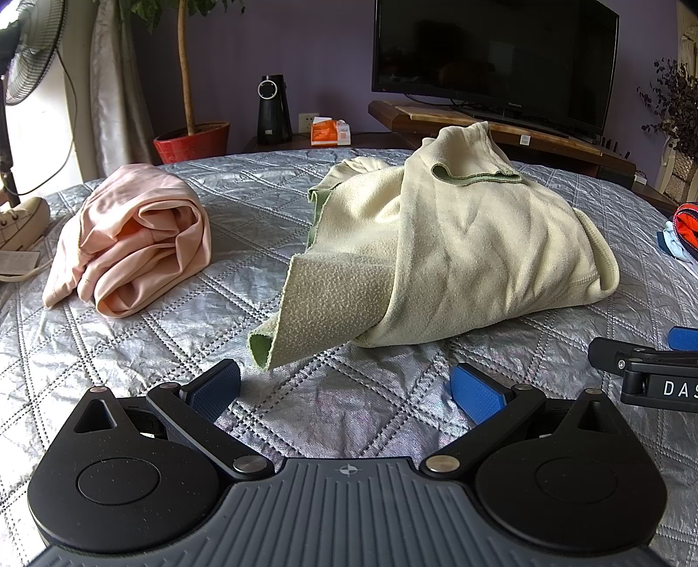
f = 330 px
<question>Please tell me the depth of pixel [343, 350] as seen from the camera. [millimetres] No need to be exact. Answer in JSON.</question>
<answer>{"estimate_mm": 148}</answer>
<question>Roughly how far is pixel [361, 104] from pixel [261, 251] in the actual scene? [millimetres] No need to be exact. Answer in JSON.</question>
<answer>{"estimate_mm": 1080}</answer>
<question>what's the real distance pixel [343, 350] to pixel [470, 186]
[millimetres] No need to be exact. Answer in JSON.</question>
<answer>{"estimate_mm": 123}</answer>
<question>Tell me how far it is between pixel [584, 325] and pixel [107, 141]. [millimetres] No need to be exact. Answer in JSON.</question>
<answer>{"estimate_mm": 1137}</answer>
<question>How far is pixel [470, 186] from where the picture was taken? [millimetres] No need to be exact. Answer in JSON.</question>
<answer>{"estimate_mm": 182}</answer>
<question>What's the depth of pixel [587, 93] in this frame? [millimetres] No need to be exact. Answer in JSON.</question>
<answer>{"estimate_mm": 808}</answer>
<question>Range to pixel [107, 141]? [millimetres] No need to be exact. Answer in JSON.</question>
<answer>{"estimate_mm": 710}</answer>
